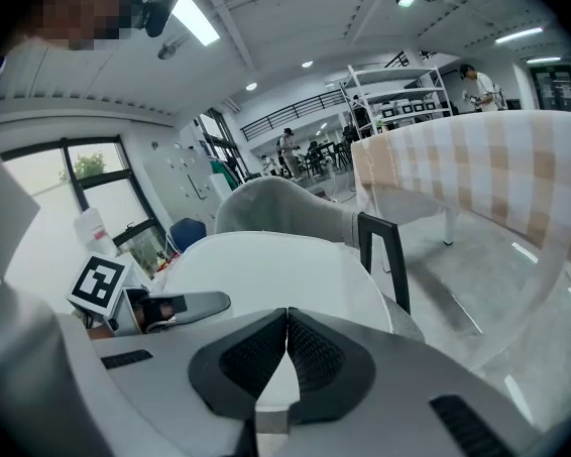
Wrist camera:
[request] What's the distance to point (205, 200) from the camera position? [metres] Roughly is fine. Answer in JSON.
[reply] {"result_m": 2.21}
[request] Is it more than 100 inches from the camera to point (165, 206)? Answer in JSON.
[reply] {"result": false}
